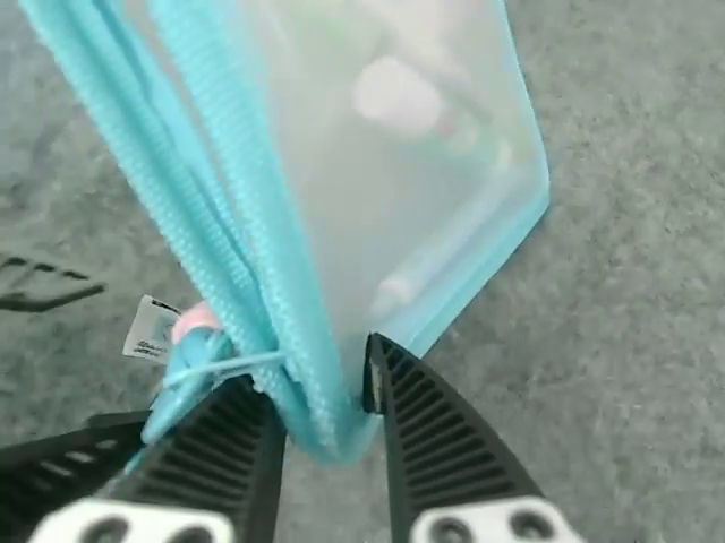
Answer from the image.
The spot at (463, 347) is how far from the camera? Use cm. Answer in JSON. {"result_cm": 24.1}
Which of the spot at (164, 155) or the spot at (691, 50) is the shorter distance from the camera? Answer in JSON. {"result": "spot at (164, 155)"}
Report the point-to-point distance between the spot at (469, 397) and the spot at (463, 347). Use cm. Answer in JSON. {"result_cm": 2.3}
If I'm looking through this camera, how far away is the spot at (108, 80)? Use cm. Answer in JSON. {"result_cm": 7.6}
Now determine: the spot at (469, 397) or the spot at (521, 27), which is farther from the camera? Answer in JSON. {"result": "spot at (521, 27)"}
What's the range from the camera to the spot at (437, 368)? Use cm. Answer in JSON. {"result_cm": 23.7}
Estimate how far the spot at (437, 368) lies from the spot at (164, 155) in the physical scene. Use cm. Answer in JSON. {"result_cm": 17.9}
